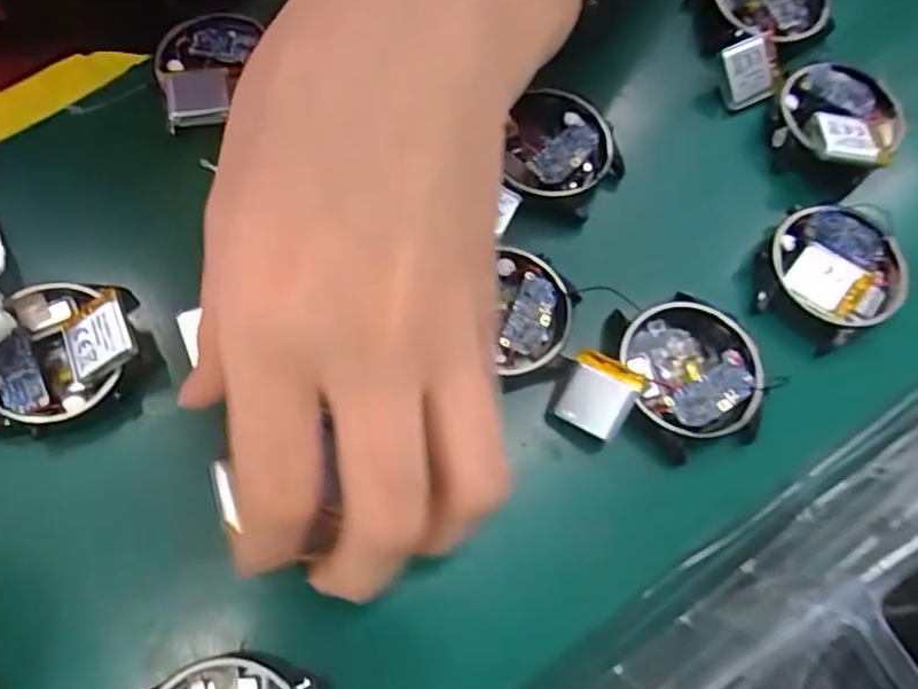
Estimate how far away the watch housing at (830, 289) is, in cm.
21.9
